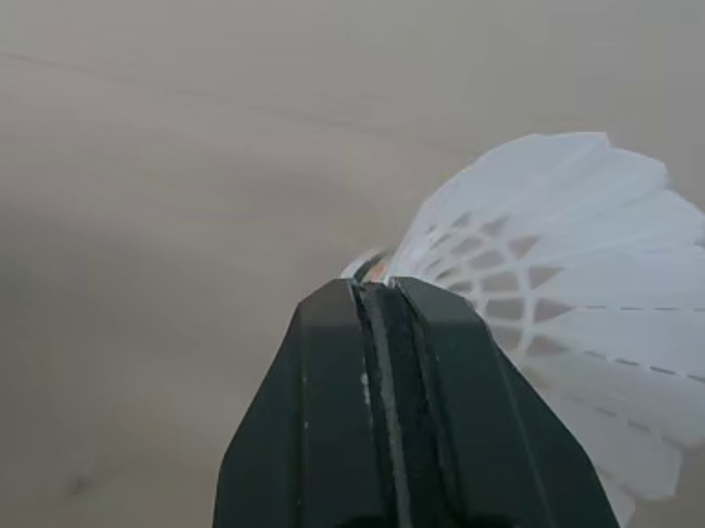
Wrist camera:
How much farther off is point (384, 112) than point (445, 208)?
9.1 cm.

Please report the distance between the lens and point (610, 217).
13.6 cm.

Say the depth of point (612, 266).
13.3 cm.

Assess if point (649, 164) is at a larger distance from the camera than point (426, 356). Answer yes or no.
Yes.

Find the distance between point (610, 217) and point (426, 356).
7.8 cm.

